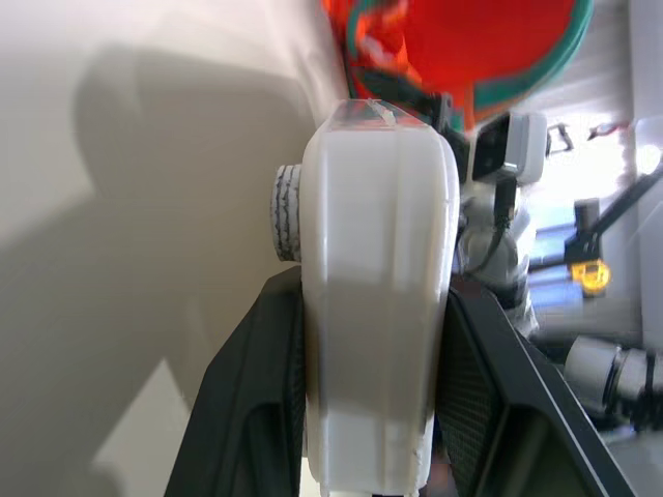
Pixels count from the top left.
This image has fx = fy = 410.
- Does the point at (201, 399) lie beyond 0.03 m of the camera? (yes/no)
= yes
- Which is nearest the camera out of the point at (480, 145) and the point at (388, 150)?
= point at (388, 150)
- How far back from the lens is the point at (366, 239) in m?
= 0.069
- I want to know how far the point at (345, 480) is from the camera. In m, please.
= 0.087
- depth of the point at (322, 328)
In m, please.
= 0.073
- quick q: the point at (344, 311) under 0.2 m from the cam? (yes/no)
= yes
- Could you tell me how far apart the point at (480, 145) and the point at (366, 239) really are in m?
= 0.237
